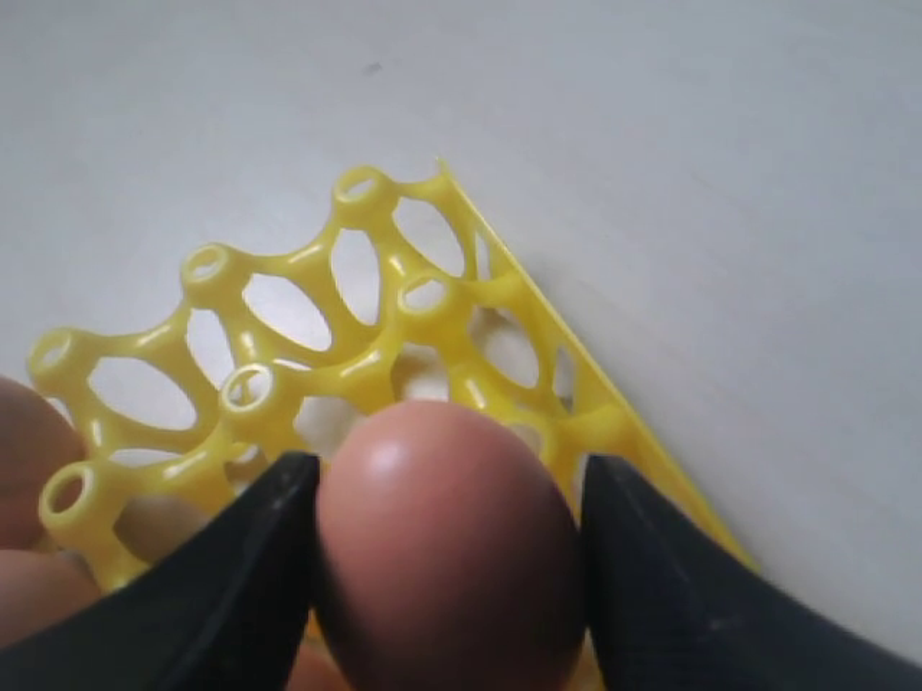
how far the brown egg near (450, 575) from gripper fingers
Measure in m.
About 0.025 m from the brown egg near (450, 575).
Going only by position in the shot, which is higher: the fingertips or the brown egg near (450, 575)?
In the shot, the fingertips appear higher than the brown egg near (450, 575).
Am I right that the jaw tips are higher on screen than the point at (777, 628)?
Yes.
